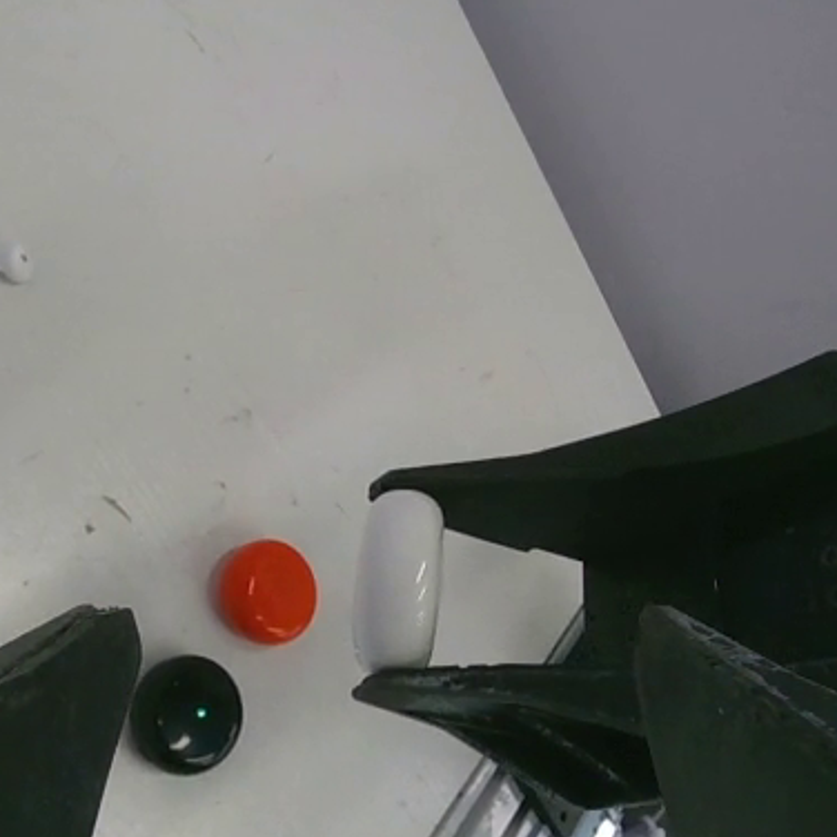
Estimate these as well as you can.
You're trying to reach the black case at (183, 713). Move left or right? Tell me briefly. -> Relative to my fingers, the black case at (183, 713) is on my left.
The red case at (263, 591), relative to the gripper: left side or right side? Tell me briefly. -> Aligning the TCP with the red case at (263, 591) requires a shift to the left.
